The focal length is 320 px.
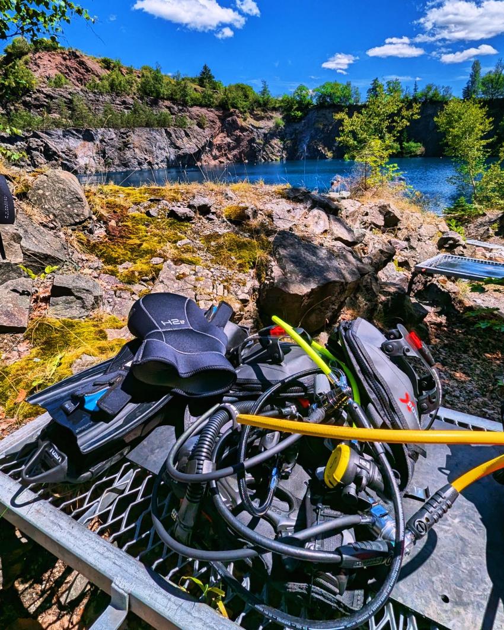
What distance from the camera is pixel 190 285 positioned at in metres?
3.52

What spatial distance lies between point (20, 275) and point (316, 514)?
10.5ft

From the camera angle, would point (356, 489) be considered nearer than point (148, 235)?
Yes

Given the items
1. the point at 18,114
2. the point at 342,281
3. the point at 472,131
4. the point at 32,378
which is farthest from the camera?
the point at 18,114

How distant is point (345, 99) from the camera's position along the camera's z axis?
67062mm

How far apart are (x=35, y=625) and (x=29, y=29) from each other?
5.12m

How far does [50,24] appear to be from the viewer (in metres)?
3.48

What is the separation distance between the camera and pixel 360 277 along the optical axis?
13.4 ft

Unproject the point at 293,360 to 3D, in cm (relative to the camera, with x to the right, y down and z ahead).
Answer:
(23, 25, 178)

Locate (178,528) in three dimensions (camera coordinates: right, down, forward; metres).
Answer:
(-0.25, 0.72, 1.08)

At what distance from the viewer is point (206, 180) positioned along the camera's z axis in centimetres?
582

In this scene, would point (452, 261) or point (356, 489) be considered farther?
point (452, 261)

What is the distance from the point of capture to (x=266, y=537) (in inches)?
35.6

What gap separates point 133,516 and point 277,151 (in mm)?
71974

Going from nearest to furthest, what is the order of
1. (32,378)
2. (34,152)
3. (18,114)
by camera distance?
(32,378)
(34,152)
(18,114)

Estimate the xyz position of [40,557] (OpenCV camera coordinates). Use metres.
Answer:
(-1.15, 1.33, 1.75)

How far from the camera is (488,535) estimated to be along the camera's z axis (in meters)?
1.21

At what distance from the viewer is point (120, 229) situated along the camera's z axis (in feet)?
13.3

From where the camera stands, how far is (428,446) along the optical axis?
1.66 m

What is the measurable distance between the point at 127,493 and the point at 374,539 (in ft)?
3.19

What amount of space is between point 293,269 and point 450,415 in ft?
7.16

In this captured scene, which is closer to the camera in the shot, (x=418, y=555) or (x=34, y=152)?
(x=418, y=555)

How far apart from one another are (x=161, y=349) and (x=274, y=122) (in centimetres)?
7782
